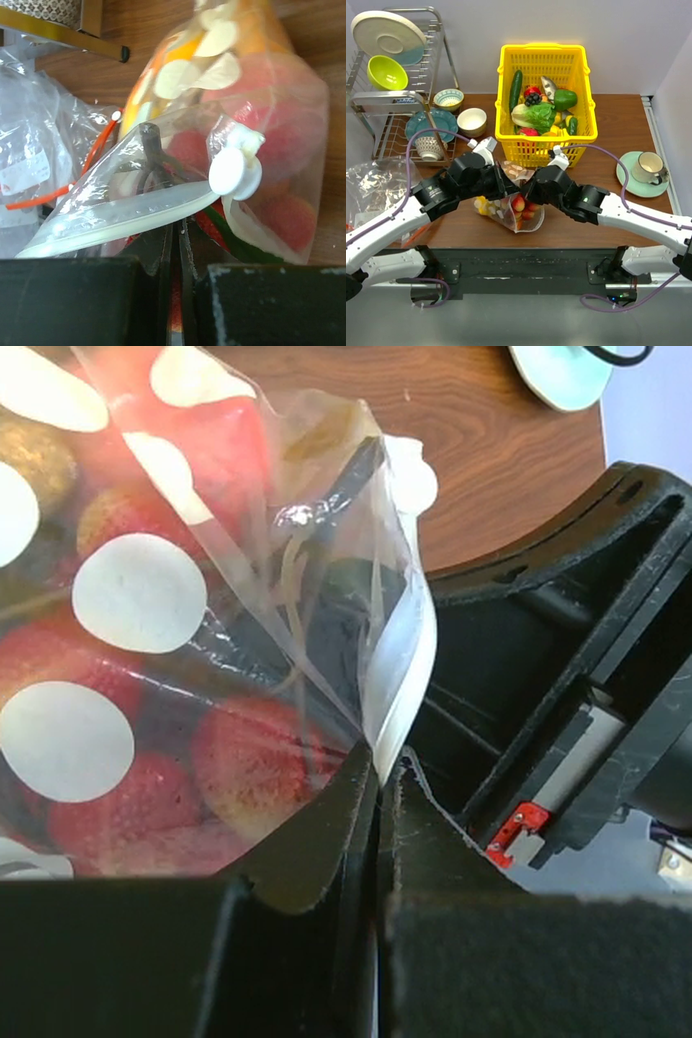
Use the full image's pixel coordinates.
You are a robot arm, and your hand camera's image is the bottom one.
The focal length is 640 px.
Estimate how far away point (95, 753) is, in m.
0.153
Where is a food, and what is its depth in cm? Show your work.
Position in the image: (237, 762)
Opposite edges: (207, 806), (297, 717)
Apparent size = sqrt((297 - 207)^2 + (806 - 717)^2) = 127 px
True size ≈ 3.1 cm
Distance = focal length * true size / apparent size = 640 * 3.1 / 127 = 15.6 cm
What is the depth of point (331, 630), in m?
0.155
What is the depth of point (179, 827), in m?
0.156
